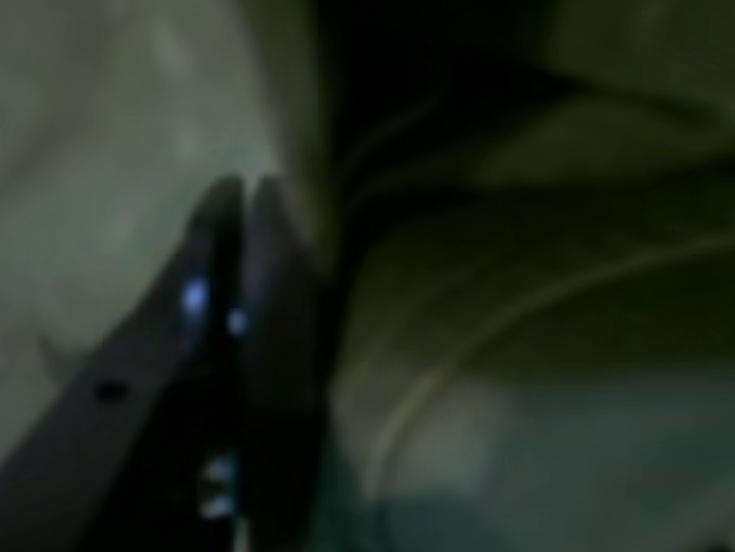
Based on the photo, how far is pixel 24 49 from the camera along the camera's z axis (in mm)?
161

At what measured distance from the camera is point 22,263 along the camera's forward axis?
0.18 m

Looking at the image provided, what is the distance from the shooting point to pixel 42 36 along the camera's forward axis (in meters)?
0.16

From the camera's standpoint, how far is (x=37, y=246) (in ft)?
0.59

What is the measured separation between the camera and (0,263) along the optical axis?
0.19 meters

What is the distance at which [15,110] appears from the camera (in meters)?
0.17
